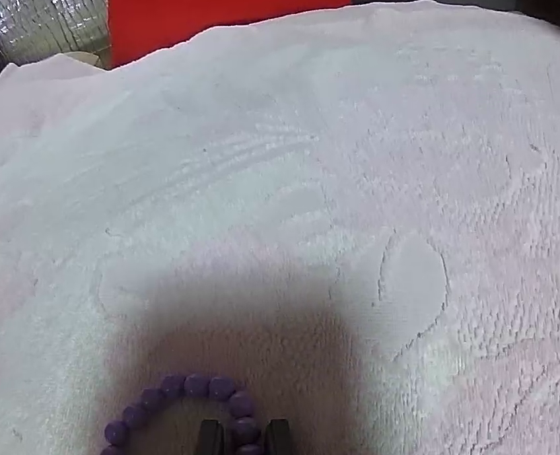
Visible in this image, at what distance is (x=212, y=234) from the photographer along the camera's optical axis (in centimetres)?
18.7

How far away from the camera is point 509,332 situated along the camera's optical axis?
0.125 m

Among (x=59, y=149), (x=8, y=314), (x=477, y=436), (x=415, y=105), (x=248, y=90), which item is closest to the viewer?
(x=477, y=436)

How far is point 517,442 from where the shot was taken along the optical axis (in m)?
0.098

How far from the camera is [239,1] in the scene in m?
0.568

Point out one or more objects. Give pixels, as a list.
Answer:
- purple bead bracelet (168, 395)

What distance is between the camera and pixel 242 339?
143 millimetres

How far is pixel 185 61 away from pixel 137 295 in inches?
12.81

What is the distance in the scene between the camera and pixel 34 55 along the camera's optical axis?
0.812m

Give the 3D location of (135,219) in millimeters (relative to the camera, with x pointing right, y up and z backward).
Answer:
(-77, 6, -210)

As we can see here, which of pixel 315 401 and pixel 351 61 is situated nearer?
pixel 315 401

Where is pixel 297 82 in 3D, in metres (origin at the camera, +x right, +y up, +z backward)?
(0.015, 0.111, -0.294)

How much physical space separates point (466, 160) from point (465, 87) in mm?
93

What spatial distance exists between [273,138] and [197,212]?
0.227 ft

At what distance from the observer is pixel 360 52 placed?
322 millimetres

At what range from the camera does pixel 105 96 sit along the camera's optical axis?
16.19 inches

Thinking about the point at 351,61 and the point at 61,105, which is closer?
the point at 351,61

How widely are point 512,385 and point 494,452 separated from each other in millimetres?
24
